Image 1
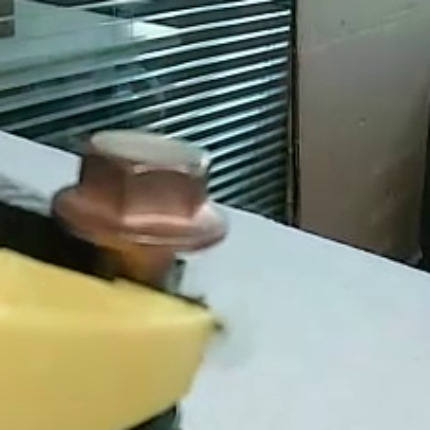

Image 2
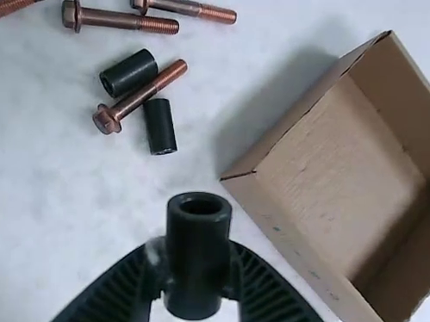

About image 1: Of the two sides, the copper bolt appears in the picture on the left.
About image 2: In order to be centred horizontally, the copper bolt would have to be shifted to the right.
